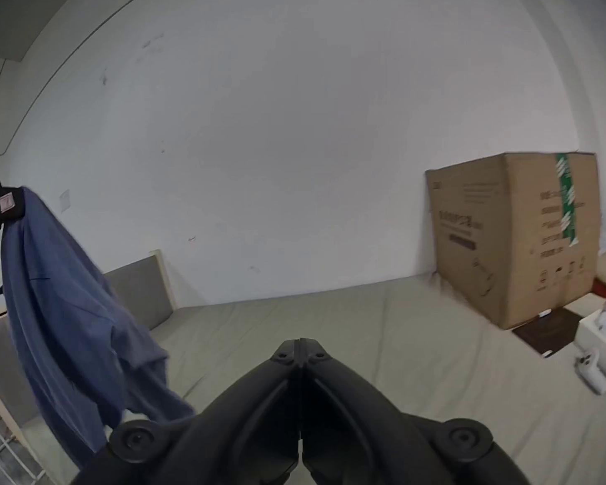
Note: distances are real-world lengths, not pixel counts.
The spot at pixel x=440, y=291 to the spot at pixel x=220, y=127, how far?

51.8 inches

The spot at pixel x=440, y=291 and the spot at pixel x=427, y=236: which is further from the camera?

the spot at pixel x=427, y=236

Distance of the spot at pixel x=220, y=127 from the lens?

43.8 inches

